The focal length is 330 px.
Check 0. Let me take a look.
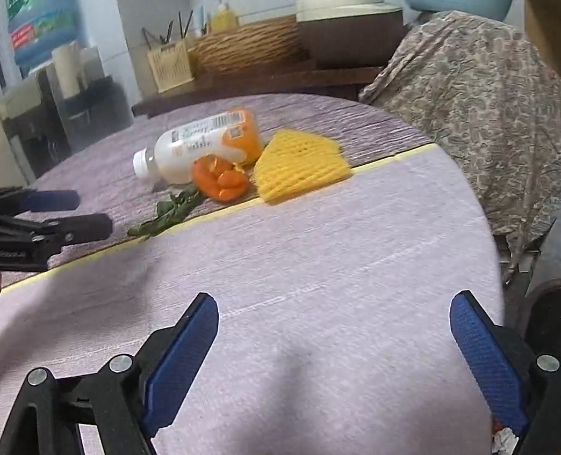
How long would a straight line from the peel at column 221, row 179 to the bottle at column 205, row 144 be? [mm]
50

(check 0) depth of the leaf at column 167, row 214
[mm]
298

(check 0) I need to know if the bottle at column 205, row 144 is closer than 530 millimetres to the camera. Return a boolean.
true

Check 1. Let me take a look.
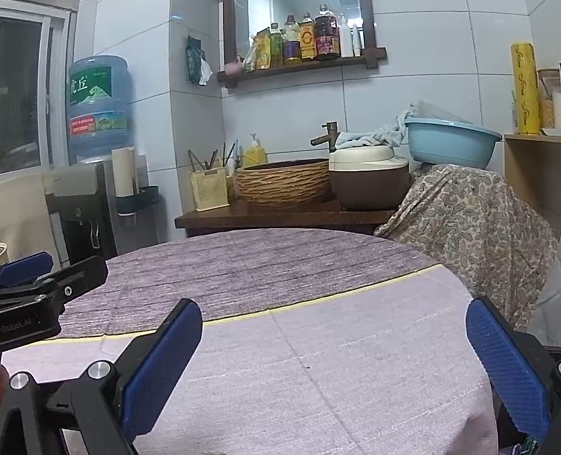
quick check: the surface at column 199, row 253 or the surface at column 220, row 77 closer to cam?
surface at column 199, row 253

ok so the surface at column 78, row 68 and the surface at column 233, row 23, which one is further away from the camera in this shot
surface at column 233, row 23

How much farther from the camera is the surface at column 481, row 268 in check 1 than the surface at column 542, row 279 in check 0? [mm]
240

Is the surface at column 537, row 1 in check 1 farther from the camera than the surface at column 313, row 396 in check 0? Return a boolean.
true

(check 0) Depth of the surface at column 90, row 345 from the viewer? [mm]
203

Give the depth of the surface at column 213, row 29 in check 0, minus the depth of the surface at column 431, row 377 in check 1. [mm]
814

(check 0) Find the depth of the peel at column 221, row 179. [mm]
296

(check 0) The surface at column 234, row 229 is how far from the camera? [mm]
271

